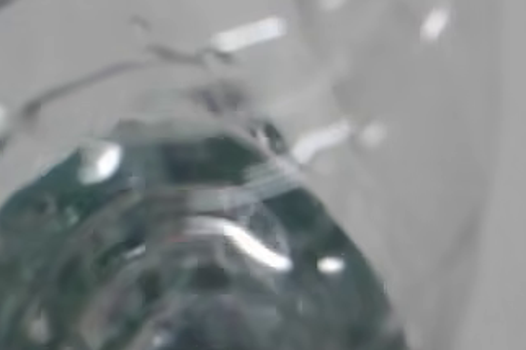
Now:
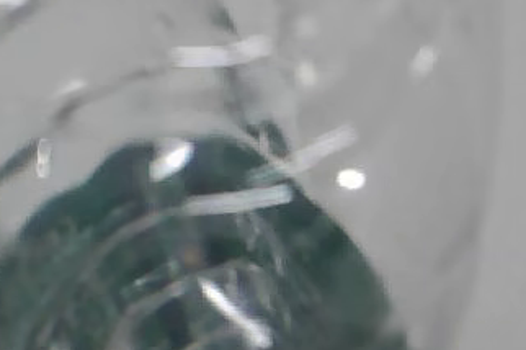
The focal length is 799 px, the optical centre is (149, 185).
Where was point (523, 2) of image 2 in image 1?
out of view
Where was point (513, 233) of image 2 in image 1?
out of view
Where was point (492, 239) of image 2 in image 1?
out of view
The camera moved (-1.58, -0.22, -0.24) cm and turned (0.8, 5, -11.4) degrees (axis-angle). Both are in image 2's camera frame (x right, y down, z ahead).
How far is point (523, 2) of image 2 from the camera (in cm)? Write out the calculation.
Same point in image 1: out of view, so can't triangulate
Depth by eye ≈ 48.5 cm
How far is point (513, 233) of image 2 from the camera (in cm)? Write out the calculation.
Same point in image 1: out of view, so can't triangulate
Depth by eye ≈ 51.0 cm
